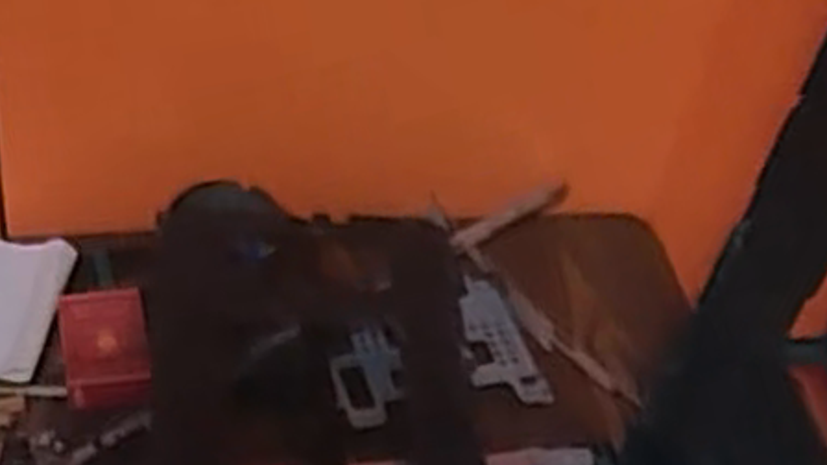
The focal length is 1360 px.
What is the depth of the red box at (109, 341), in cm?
88.8
